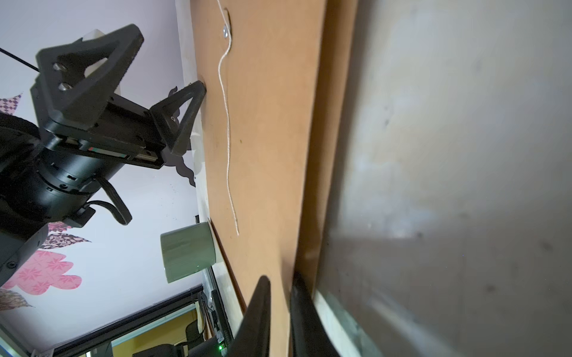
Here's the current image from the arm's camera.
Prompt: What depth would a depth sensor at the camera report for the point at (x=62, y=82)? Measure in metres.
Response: 0.134m

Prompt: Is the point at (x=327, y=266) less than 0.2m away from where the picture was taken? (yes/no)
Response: yes

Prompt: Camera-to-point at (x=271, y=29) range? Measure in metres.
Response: 0.082m

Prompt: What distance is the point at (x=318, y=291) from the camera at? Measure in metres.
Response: 0.093m

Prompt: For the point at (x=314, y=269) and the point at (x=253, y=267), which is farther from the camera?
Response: the point at (x=253, y=267)

